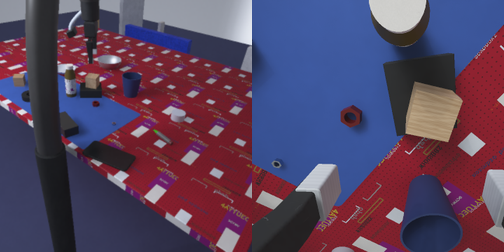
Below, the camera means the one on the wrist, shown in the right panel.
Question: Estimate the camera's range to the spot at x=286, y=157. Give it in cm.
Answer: 32 centimetres.

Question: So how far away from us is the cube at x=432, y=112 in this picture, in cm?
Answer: It's 17 centimetres away.

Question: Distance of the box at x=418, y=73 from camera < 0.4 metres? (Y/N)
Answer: Y

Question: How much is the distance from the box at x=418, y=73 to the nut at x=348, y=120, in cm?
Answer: Just about 12 centimetres.

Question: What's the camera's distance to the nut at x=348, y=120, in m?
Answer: I'd estimate 0.27 metres.

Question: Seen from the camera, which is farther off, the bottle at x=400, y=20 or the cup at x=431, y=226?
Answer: That's the cup.

